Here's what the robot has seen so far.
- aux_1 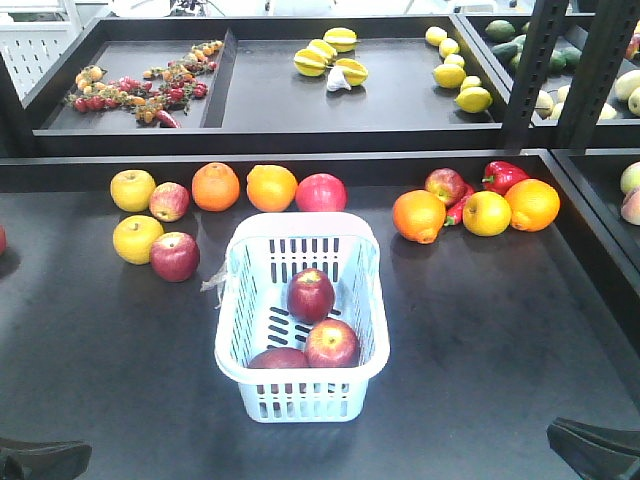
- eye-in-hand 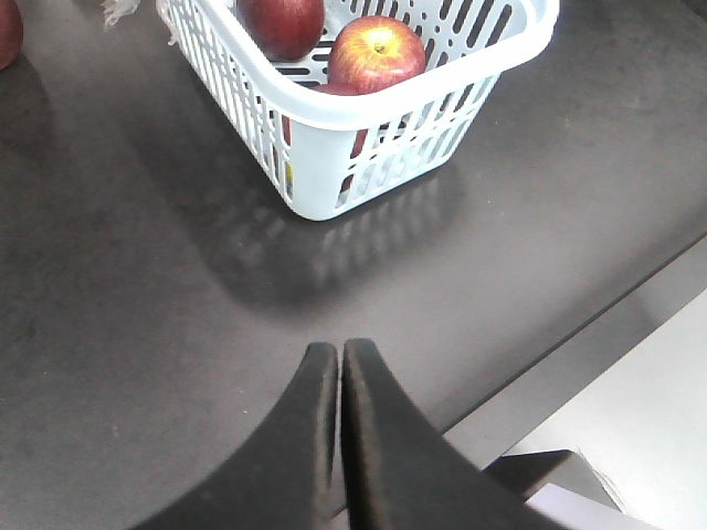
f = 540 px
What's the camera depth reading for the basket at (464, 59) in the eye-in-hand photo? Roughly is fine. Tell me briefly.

About 12in.

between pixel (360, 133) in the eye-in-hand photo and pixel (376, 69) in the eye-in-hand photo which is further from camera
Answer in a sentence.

Pixel (376, 69) in the eye-in-hand photo is more distant.

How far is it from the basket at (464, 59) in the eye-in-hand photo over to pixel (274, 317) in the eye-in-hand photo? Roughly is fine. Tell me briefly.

approx 8in

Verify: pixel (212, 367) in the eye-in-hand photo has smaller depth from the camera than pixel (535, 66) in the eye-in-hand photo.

Yes

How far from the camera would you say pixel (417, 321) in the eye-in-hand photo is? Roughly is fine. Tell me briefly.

Close to 15in.

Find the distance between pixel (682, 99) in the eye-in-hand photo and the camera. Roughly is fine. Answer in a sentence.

I'd say 20in.

